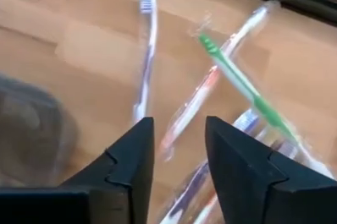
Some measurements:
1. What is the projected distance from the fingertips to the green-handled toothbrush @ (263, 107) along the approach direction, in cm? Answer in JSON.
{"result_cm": 14.9}
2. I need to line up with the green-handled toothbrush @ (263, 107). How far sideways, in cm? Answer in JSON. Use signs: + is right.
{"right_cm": 9.2}
